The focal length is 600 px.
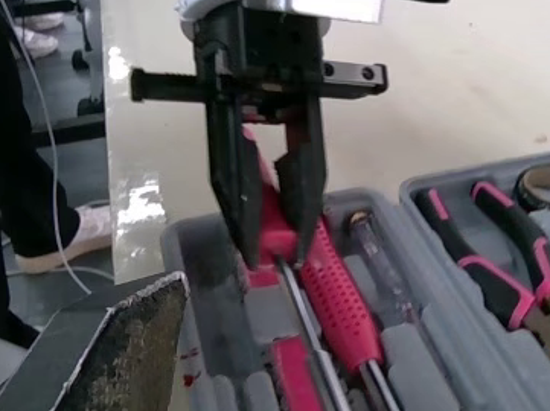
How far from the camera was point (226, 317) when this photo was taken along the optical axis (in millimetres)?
271

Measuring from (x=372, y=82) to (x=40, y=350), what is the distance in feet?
0.72

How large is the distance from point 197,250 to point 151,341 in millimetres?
225

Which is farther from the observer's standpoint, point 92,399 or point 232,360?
point 232,360

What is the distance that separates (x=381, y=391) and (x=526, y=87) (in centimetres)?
31.6

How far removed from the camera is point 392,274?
278mm

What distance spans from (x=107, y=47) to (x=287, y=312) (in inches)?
14.30

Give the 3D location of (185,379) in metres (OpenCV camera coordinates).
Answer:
(-0.035, 0.067, 0.230)

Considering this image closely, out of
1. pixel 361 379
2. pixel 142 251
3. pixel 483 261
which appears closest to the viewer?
pixel 361 379

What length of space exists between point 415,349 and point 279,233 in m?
0.07

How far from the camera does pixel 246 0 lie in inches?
8.41

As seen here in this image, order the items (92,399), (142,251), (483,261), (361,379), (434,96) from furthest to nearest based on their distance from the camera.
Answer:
(434,96) > (142,251) > (483,261) > (361,379) > (92,399)

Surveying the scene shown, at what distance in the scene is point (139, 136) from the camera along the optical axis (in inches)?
16.44

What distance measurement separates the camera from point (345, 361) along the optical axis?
0.24 m

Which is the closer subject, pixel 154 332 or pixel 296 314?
pixel 154 332

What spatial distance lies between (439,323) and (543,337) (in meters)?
0.04

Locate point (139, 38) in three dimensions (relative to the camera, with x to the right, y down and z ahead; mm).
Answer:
(-118, -145, 550)

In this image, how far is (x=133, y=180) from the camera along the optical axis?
37.8 cm

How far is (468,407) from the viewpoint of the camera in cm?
22.0

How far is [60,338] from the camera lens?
70 mm

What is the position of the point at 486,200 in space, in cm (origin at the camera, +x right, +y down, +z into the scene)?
(11.5, -0.3, 31.6)

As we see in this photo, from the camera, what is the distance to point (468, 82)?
0.46 meters

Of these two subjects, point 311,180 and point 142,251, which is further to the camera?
point 142,251
